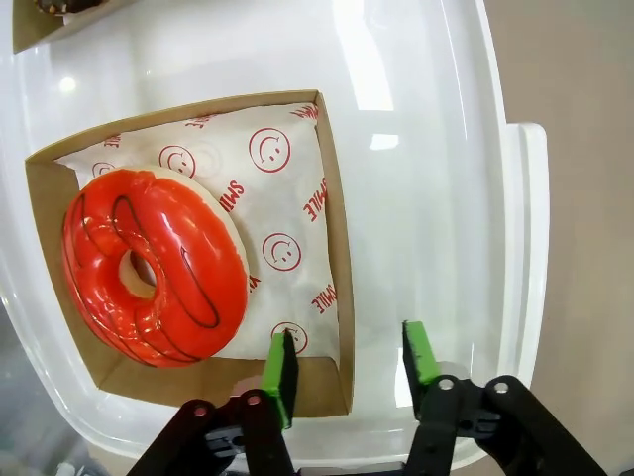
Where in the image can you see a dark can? No dark can in this image
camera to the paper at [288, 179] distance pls About 142 millimeters
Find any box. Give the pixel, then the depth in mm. [341, 288], 146 millimeters
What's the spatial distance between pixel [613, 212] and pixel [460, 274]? About 95 millimeters
